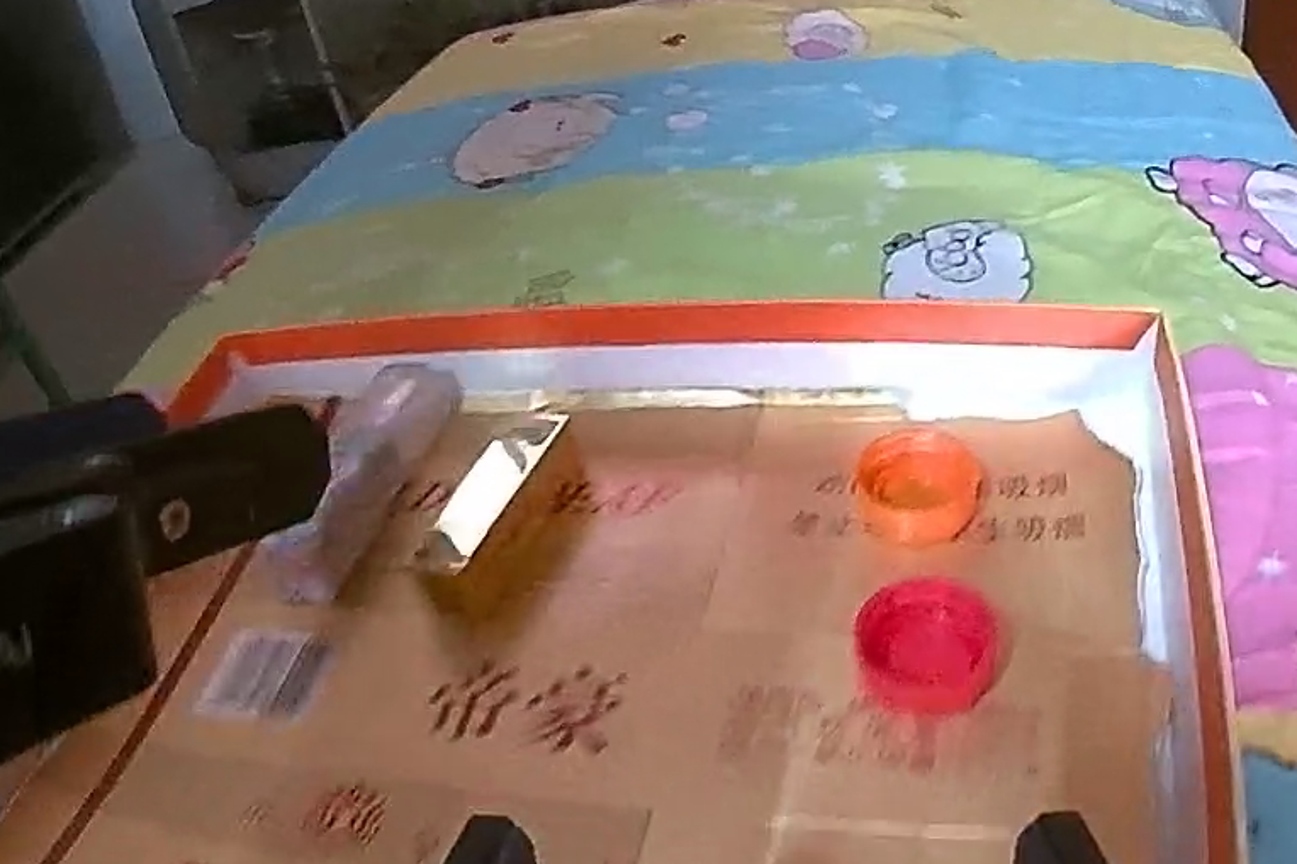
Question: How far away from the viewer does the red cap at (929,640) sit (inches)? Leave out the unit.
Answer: 8.7

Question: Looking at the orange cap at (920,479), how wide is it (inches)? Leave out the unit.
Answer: 1.3

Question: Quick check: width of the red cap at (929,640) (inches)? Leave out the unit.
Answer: 1.2

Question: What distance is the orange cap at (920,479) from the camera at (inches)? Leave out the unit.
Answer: 10.1

